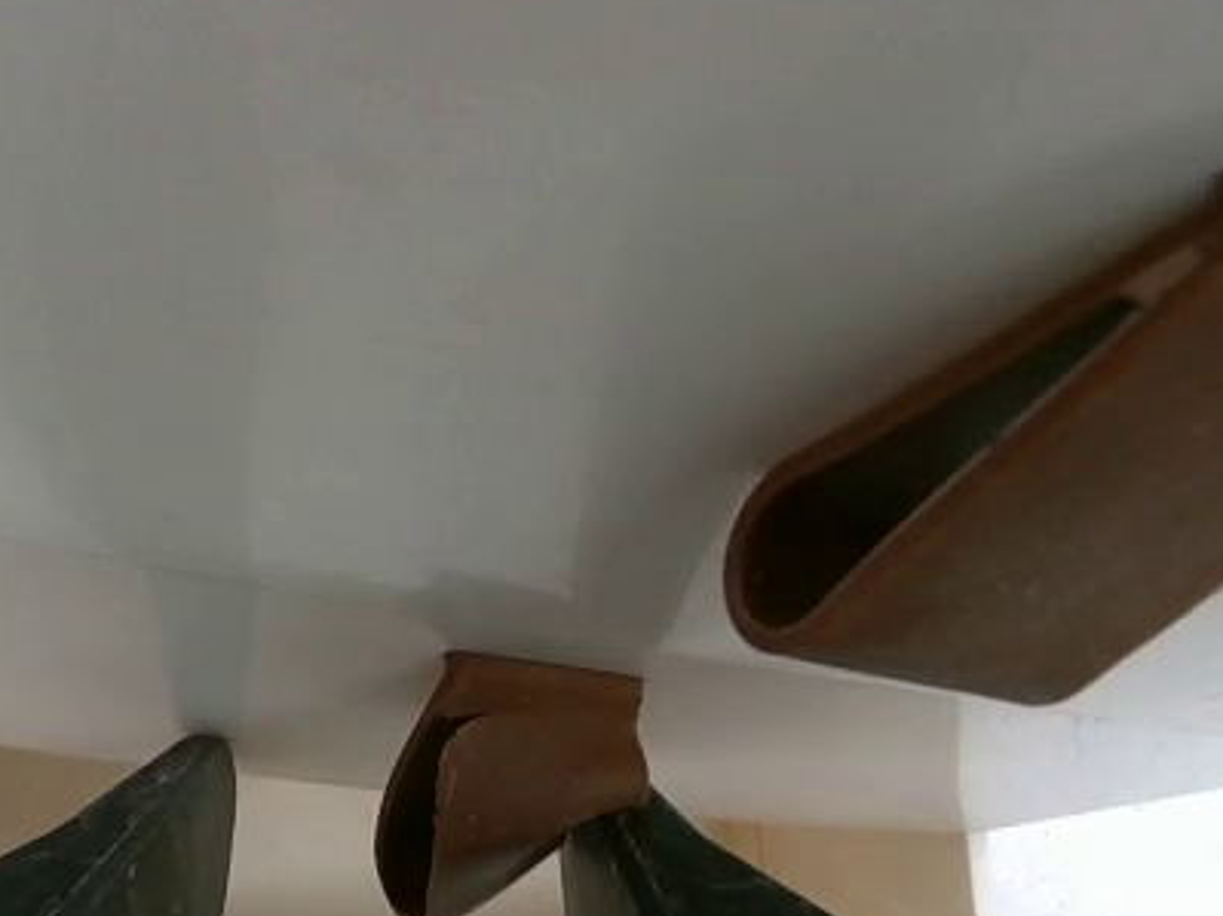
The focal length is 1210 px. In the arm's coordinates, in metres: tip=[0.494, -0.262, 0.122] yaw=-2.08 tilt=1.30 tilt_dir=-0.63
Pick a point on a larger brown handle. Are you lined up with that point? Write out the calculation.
Larger brown handle: at (1074, 451)
Where the gripper would land if it went straight down: (390, 766)
Error right in the image ≈ -0.004 m
Error up in the image ≈ -0.011 m (measured in the arm's xy plane; from this camera angle, the point appears above the landing spot)
Image right, in the arm's axes = (cos(yaw), sin(yaw)) = (cos(-2.08), sin(-2.08)) = (-0.487, -0.873)
Image up, in the arm's axes = (-sin(yaw), cos(yaw)) = (0.873, -0.487)
Move = error right · image right + error up · image up = -0.004 · (-0.487, -0.873) + (-0.011) · (0.873, -0.487) = (-0.008, 0.009) m
Target = tip + move = (0.494, -0.262) + (-0.008, 0.009) = (0.486, -0.253) m
Length of the move = √((-0.008)² + 0.009²) = 0.012 m
Lined up (within 0.02 m)? 0.012 < 0.02, so yes
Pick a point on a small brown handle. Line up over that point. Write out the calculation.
Small brown handle: at (513, 779)
Where the gripper would land if it went straight down: (390, 766)
Error right in the image ≈ -0.003 m
Error up in the image ≈ -0.012 m
Image right, in the arm's axes = (cos(yaw), sin(yaw)) = (cos(-2.08), sin(-2.08)) = (-0.487, -0.873)
Image up, in the arm's axes = (-sin(yaw), cos(yaw)) = (0.873, -0.487)
Move = error right · image right + error up · image up = -0.003 · (-0.487, -0.873) + (-0.012) · (0.873, -0.487) = (-0.009, 0.008) m
Target = tip + move = (0.494, -0.262) + (-0.009, 0.008) = (0.485, -0.254) m
Length of the move = √((-0.009)² + 0.008²) = 0.012 m
Lined up before moving (within 0.02 m)? 0.012 < 0.02, so yes
